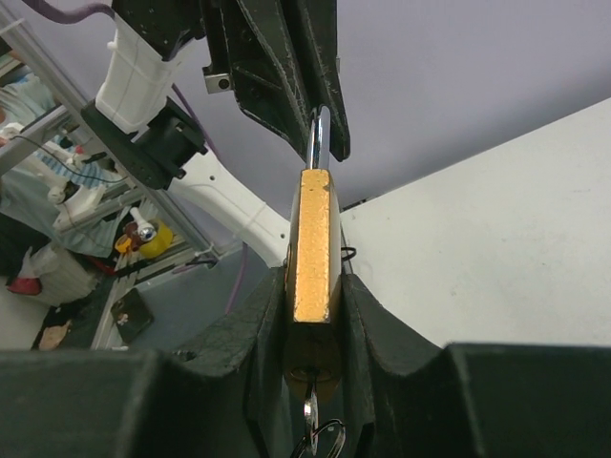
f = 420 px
Please determine whether the point at (461, 163) is closer to the camera than the point at (353, 38). Yes or no?
=> No
Which sits closer to the camera, the point at (475, 45) or the point at (126, 285), in this frame?
=> It looks like the point at (475, 45) is nearer.
Depth estimate for the point at (279, 127), please. Answer in cm.
=> Looks like 21.2 centimeters.
Which of the point at (456, 209) or the point at (178, 324) is the shorter distance from the camera?
=> The point at (456, 209) is nearer.
Work out how far the point at (178, 324) is from the point at (475, 45). Answer in cm.
=> It comes to 75.9 centimeters.
Distance of the point at (353, 38) relative to the point at (279, 127), in cm?
=> That's roughly 54.6 centimeters.
